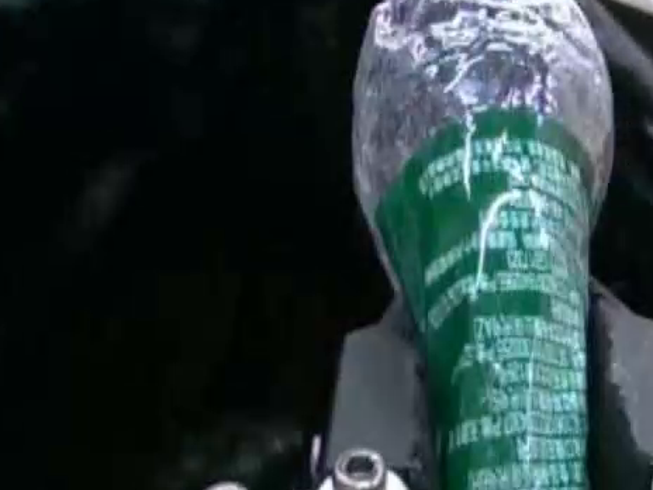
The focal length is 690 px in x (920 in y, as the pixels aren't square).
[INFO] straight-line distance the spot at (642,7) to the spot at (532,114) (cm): 73.1
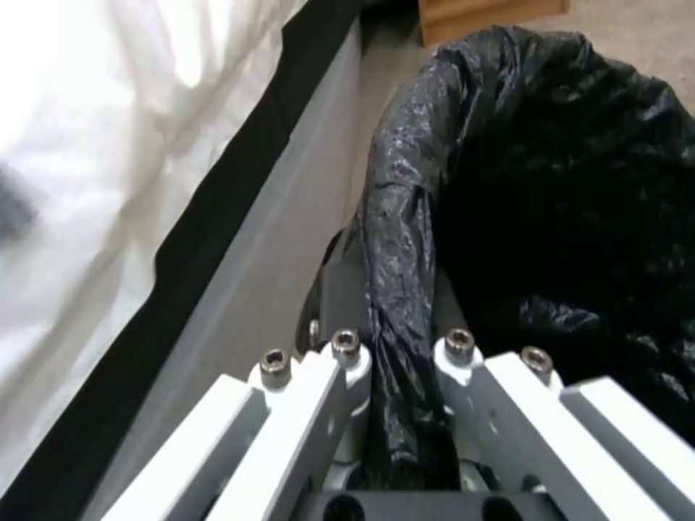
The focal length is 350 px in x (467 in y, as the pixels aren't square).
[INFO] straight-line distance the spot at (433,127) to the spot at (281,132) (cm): 49.5
